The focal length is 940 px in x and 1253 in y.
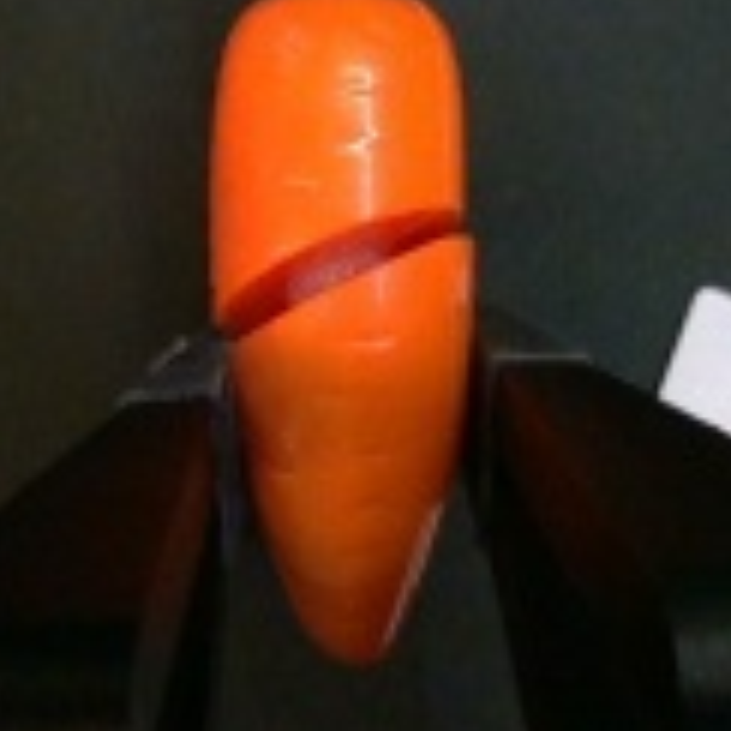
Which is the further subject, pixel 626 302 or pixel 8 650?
pixel 626 302

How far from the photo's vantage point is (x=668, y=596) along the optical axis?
0.254 feet

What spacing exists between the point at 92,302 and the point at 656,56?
0.362ft

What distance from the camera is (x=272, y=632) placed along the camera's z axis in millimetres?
187

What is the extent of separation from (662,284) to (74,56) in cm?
11.4

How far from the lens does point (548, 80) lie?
172mm

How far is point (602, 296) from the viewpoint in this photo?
17.8 centimetres

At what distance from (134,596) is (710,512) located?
50 millimetres

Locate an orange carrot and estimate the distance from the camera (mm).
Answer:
(356, 194), 117 mm

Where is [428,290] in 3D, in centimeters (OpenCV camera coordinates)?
(0.8, -0.7, 12.0)

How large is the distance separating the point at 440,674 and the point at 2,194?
109mm

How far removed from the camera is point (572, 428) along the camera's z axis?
102mm

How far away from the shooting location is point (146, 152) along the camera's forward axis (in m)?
0.174

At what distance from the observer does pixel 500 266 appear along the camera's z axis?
0.176 metres

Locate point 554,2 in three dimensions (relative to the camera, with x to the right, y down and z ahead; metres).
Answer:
(0.035, -0.050, 0.171)

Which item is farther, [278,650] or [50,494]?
[278,650]

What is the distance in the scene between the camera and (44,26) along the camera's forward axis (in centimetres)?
17.0
